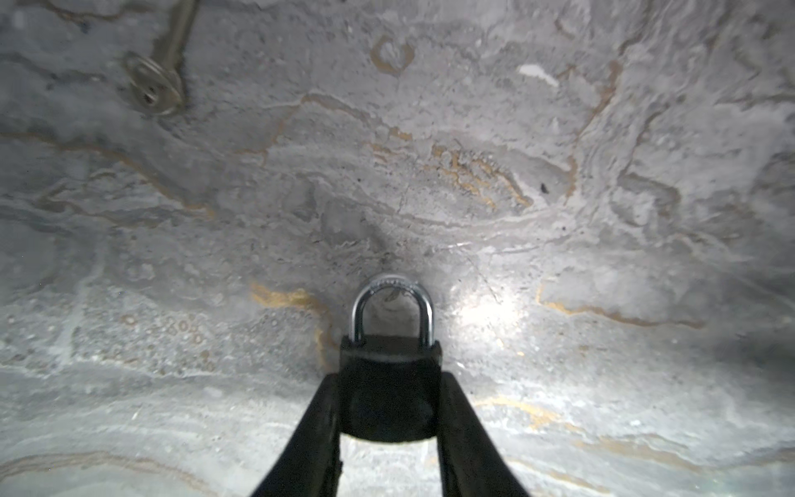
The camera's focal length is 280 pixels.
Edge to edge, how wide is the black padlock at (371, 411), in inches? Answer: 1.3 inches
How far from the camera would you say the silver key at (155, 81) is, in inches? Answer: 3.7 inches
Give me the direct distance from the black padlock at (371, 411) to the silver key at (155, 81). Measure in inches. Answer: 4.9 inches
